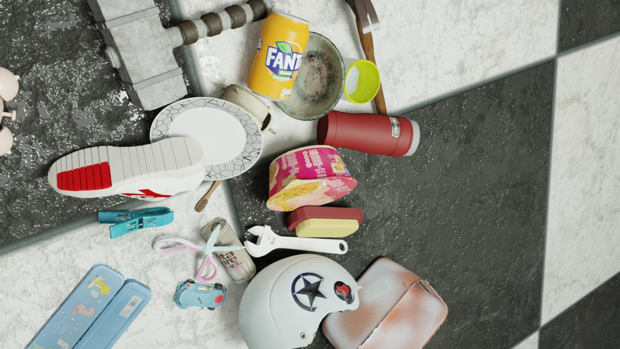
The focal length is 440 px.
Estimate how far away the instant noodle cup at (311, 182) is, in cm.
85.9
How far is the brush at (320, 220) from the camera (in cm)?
95.5
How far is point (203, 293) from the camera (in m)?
0.880
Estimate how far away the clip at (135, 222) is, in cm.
77.8
